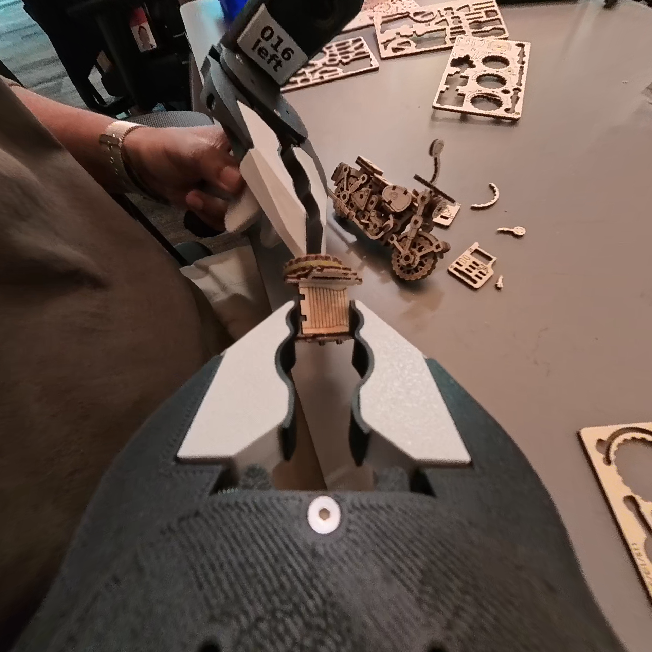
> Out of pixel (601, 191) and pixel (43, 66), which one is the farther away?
pixel (43, 66)
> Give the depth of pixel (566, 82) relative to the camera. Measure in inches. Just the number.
12.1
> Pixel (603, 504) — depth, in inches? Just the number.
5.9
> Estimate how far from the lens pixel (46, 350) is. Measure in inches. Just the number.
5.5
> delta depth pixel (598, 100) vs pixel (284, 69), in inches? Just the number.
3.5
